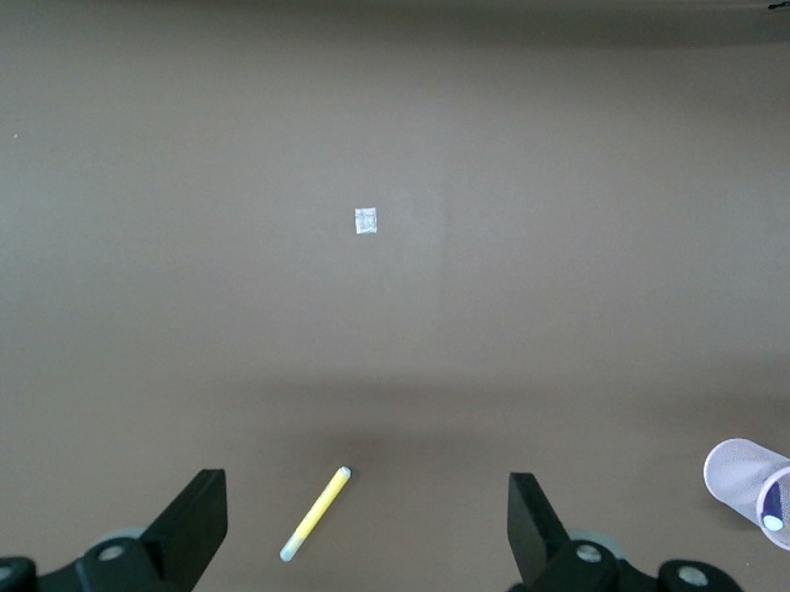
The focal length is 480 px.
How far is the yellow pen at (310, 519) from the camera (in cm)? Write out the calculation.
Real size ≈ 13.8 cm
Edge pixels: (283, 560), (348, 467)
Size in the image = √((348 - 283)² + (560 - 467)²) = 113 px
Depth = focal length × real size / size in the image = 480 × 13.8 / 113 = 58.6 cm
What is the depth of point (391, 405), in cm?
56.9
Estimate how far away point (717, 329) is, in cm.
56.8
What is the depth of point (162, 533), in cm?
11.5
